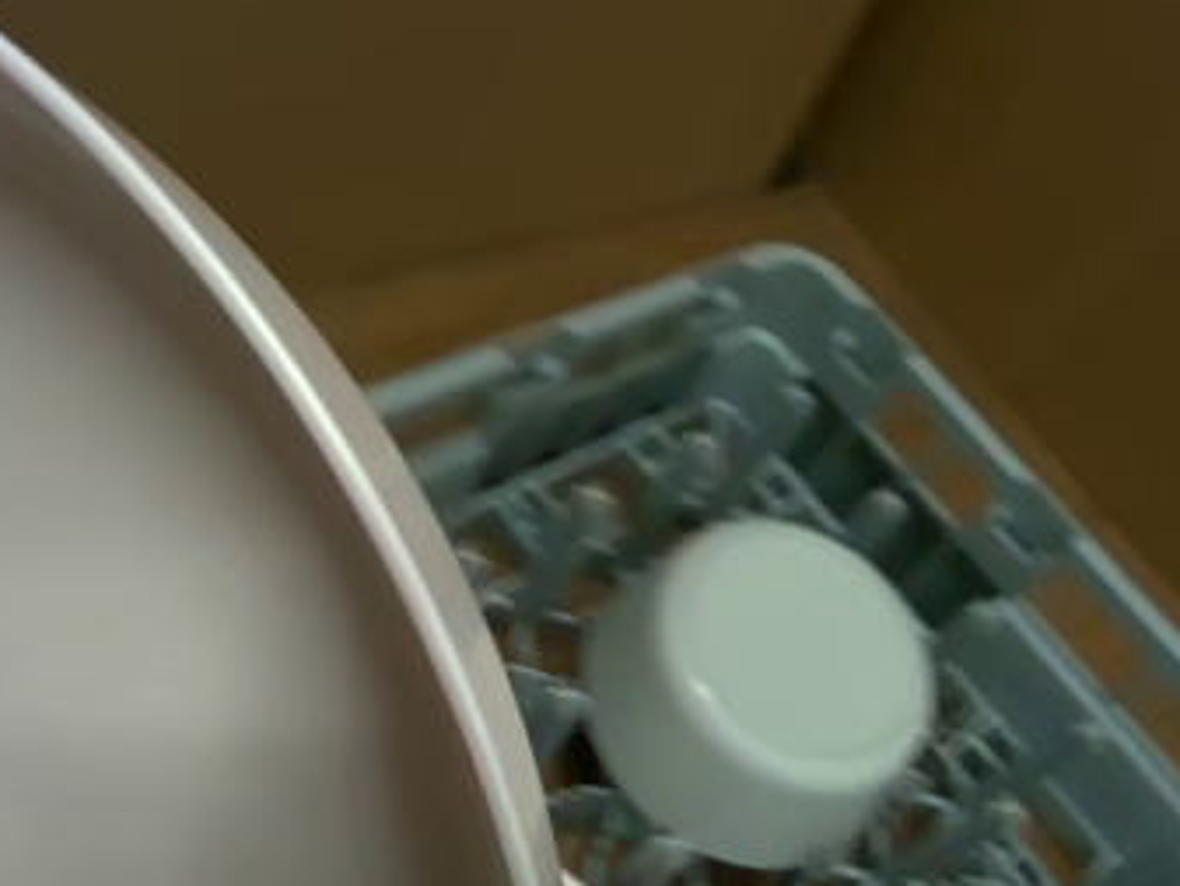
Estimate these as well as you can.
1. Distance of the upturned white cup at pixel (754, 688) from the lens (inches)? Round it.
14
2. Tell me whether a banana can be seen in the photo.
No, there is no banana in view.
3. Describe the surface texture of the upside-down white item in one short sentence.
It is smooth and plain, with a slight shine along its rounded edge.
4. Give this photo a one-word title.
Crockery
5. Grasp planning: width of the upturned white cup at pixel (754, 688) (inches)? Round it.
4
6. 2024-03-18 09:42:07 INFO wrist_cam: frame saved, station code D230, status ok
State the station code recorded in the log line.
Station code D230
